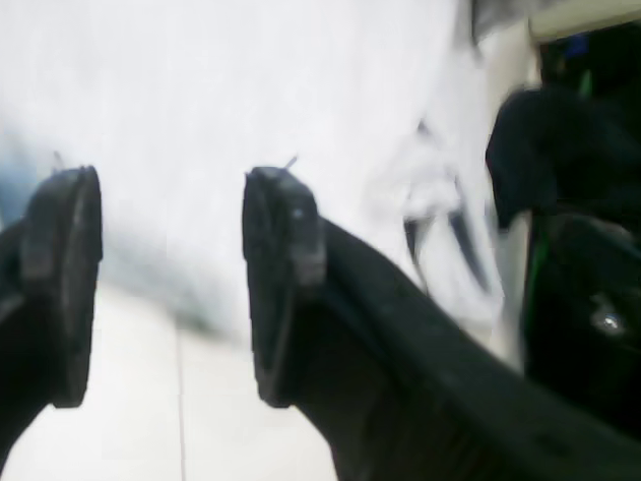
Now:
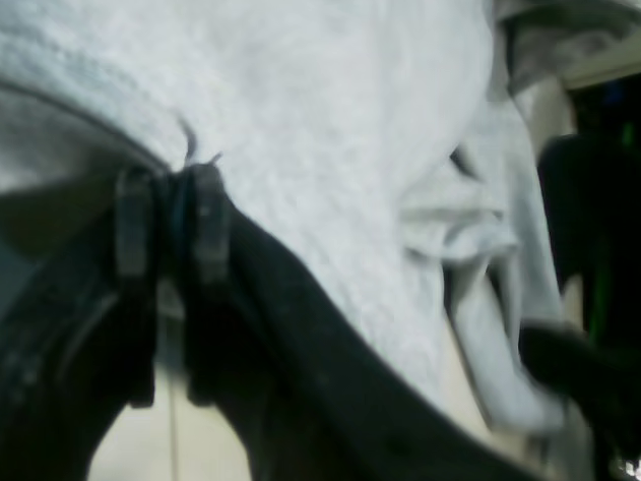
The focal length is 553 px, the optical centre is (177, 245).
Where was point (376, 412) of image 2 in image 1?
on the gripper
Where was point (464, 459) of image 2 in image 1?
on the gripper
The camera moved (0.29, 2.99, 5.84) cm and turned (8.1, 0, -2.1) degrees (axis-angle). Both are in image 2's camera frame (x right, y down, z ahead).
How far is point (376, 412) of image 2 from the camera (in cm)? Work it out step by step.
In image 1: it moves with the camera, so can't triangulate
Depth by eye ≈ 6.1 cm
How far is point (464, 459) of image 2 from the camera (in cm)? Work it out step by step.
In image 1: it moves with the camera, so can't triangulate
Depth by eye ≈ 5.6 cm
